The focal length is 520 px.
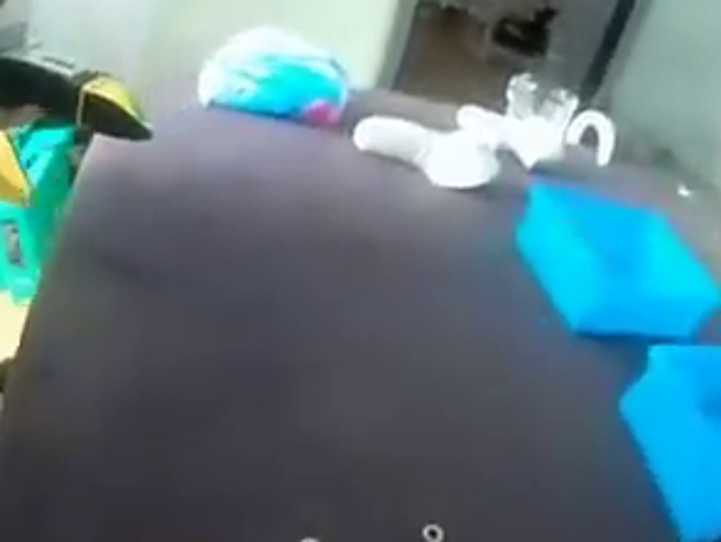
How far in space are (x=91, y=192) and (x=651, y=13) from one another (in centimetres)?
79.5

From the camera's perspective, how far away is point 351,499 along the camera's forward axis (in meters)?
0.213

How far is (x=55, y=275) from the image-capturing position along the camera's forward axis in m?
0.272

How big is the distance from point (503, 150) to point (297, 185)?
0.974 feet

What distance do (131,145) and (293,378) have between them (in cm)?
27.6

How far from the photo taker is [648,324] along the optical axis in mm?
366

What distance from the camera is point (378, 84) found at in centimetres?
171.0

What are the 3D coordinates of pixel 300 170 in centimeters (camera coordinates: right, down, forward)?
(-4.9, -8.5, 43.0)

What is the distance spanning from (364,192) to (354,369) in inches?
7.56

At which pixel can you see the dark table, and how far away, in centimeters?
[246, 322], 28.1 centimeters

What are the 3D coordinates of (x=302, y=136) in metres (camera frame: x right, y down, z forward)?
(-0.053, -0.130, 0.484)

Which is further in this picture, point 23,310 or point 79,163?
point 79,163

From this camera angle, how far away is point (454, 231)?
16.34 inches

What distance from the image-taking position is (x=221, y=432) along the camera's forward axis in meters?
0.222

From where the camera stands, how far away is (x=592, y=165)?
26.83 inches

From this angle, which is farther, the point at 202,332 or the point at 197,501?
the point at 202,332

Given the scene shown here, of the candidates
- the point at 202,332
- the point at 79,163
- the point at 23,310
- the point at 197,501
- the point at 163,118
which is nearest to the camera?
the point at 197,501

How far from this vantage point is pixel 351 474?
0.223 metres
